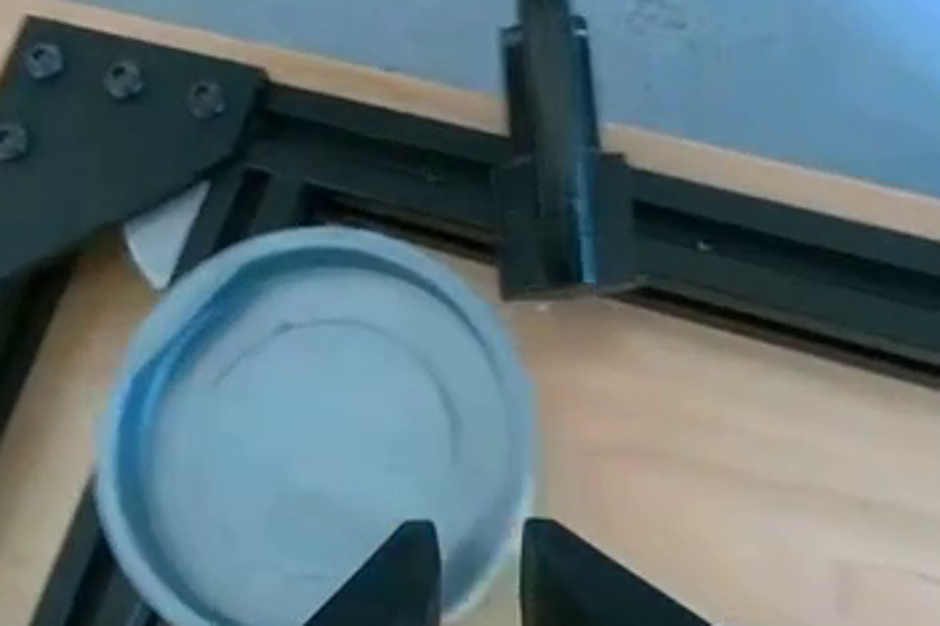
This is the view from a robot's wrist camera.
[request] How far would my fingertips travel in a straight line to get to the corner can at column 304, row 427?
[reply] 0.036 metres
